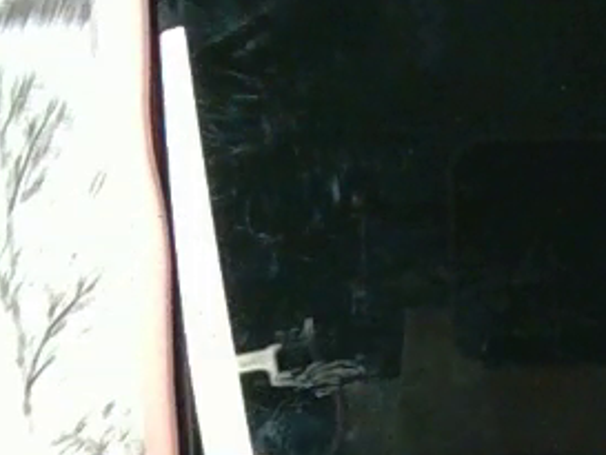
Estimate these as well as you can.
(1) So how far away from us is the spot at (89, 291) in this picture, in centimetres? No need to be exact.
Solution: approx. 17 centimetres
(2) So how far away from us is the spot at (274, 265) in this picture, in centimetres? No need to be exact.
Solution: approx. 9 centimetres
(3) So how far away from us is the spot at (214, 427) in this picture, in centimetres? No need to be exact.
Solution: approx. 9 centimetres
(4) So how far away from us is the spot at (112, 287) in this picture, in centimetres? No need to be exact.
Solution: approx. 17 centimetres
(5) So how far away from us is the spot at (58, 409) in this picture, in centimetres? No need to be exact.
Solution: approx. 17 centimetres
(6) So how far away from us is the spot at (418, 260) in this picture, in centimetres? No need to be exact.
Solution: approx. 9 centimetres
